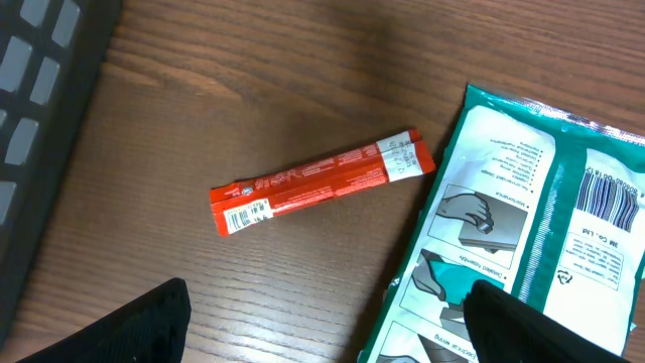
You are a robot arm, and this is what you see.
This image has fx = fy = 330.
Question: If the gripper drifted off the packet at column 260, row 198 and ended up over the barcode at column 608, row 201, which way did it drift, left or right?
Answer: right

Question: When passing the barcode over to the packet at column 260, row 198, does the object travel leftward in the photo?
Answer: yes

